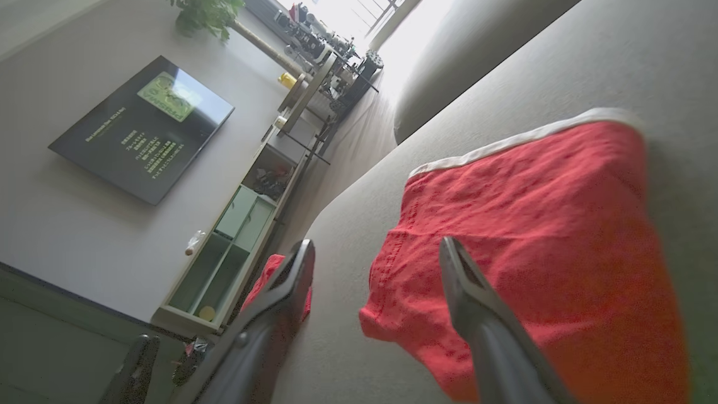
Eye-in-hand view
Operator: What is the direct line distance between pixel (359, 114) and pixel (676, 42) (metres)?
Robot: about 2.65 metres
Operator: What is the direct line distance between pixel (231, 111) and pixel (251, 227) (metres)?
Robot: about 1.32 metres
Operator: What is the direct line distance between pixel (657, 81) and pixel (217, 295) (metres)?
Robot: about 2.39 metres
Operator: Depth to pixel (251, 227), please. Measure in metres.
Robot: about 2.36 metres
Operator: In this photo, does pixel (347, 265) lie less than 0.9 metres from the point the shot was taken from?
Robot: yes
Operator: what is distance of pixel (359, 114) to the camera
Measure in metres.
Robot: about 2.74 metres
